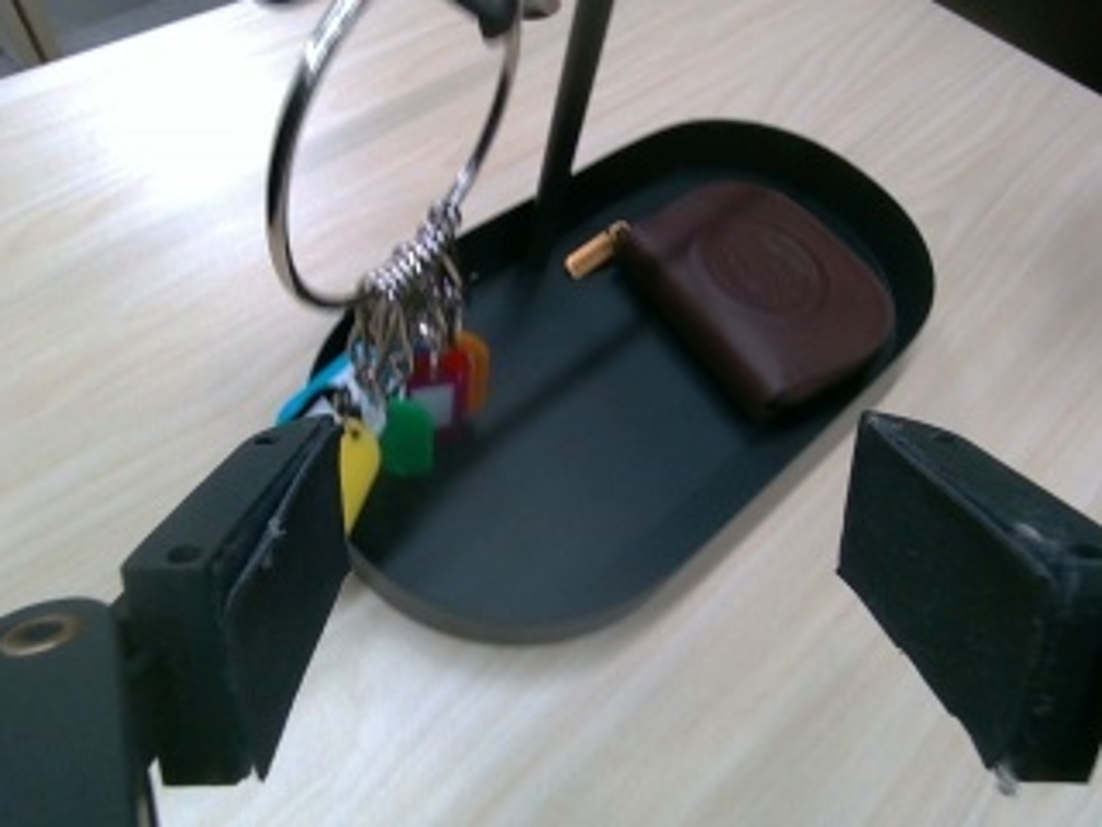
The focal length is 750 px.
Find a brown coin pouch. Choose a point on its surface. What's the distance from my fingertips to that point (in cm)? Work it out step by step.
Where the fingertips would meet: pixel (587, 463), depth ≈ 11.4 cm
Brown coin pouch: pixel (773, 301), depth ≈ 30.6 cm
Ahead = object depth - fingertip depth = 30.6 - 11.4 = 19.2 cm
Right of the fingertips ≈ 9.3 cm
Down from the fingertips ≈ -5.4 cm
Straight-line distance = √(ahead² + right² + down²) = √(19.2² + 9.3² + (-5.4)²) = 22.0 cm
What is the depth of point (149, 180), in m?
0.341
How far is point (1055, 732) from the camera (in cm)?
6.9
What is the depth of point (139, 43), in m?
0.389
